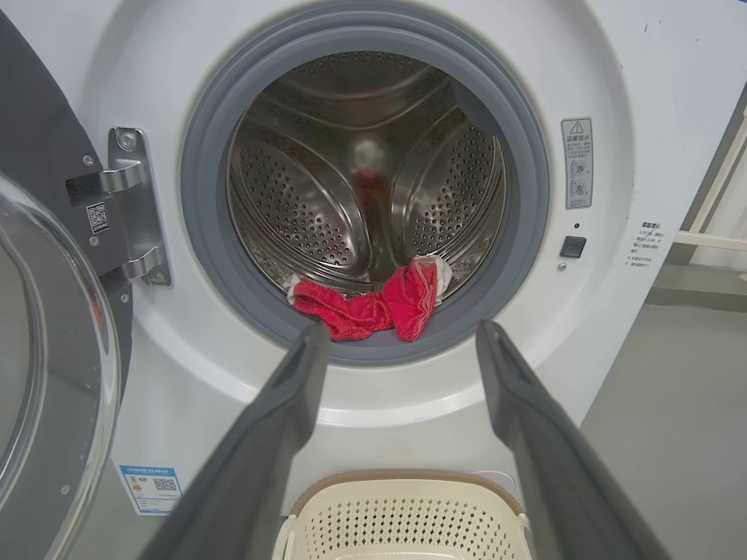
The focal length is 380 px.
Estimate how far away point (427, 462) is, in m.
0.477
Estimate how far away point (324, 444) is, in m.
0.447
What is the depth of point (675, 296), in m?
1.359
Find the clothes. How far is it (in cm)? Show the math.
Position in the image: (370, 304)
Endpoints: (308, 314), (441, 295)
Span in pixels = sqrt((441 - 308)**2 + (314 - 295)**2) = 134 px
Physical span ~ 16.0 cm
Depth = focal length * physical span / span in pixels = 380 * 16.0 / 134 = 45.4 cm
